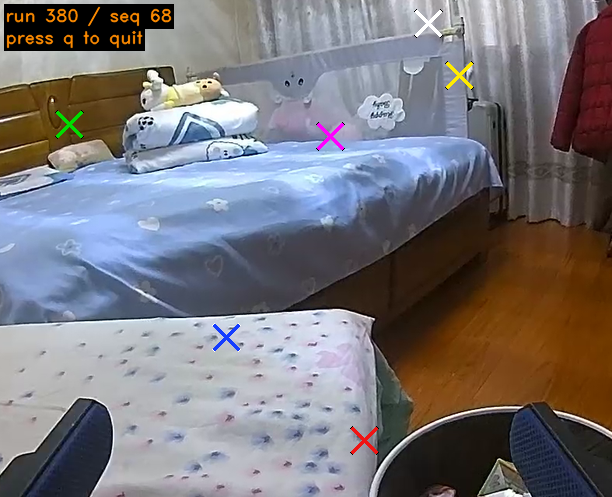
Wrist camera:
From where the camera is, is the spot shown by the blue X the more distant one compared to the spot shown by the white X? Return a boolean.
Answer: false
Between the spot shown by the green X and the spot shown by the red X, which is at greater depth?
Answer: The spot shown by the green X is the more distant one.
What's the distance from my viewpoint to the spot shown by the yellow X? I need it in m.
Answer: Depth: 1.71 m.
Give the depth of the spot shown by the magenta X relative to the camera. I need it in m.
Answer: Somewhere near 2.19 m.
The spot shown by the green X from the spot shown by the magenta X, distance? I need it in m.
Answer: Roughly 1.41 m.
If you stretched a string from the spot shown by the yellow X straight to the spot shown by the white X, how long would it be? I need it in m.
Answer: Roughly 0.85 m.
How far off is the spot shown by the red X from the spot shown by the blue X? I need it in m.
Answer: roughly 0.19 m
